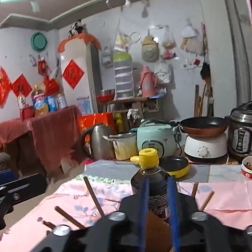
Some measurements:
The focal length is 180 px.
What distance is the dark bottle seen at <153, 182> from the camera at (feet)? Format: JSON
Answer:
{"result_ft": 0.9}
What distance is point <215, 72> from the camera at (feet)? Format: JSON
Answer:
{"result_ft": 6.3}
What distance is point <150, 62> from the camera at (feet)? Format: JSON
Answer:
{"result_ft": 7.7}
